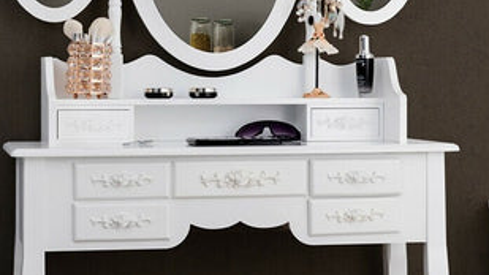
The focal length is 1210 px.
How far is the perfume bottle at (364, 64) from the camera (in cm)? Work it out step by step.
Opposite edges: (363, 34), (365, 94)
True span: about 15.5 cm
Apparent span = sqrt((365 - 363)^2 + (94 - 34)^2) = 60 px
Distance from the camera = focal length * true span / apparent span = 1210 * 15.5 / 60 = 312.6 cm
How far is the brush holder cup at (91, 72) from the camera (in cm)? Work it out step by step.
Opposite edges: (88, 40), (88, 99)
True span: about 14.5 cm
Apparent span = 99 - 40 = 59 px
Distance from the camera = focal length * true span / apparent span = 1210 * 14.5 / 59 = 297.4 cm
